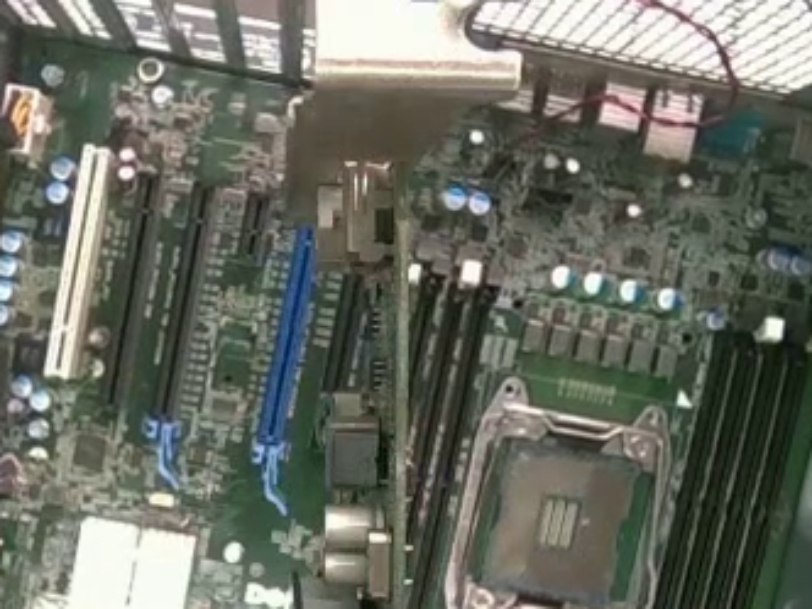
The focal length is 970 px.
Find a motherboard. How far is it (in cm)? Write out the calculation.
Pixel: (620, 282)
Edges: (1, 415), (794, 492)
Apparent size = √((794 − 1)² + (492 − 415)²) = 797 px
Real size ≈ 30.6 cm
Depth = focal length × real size / apparent size = 970 × 30.6 / 797 = 37.2 cm
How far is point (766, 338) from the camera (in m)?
0.350
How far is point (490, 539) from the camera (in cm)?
37.0
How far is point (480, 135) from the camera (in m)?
0.353
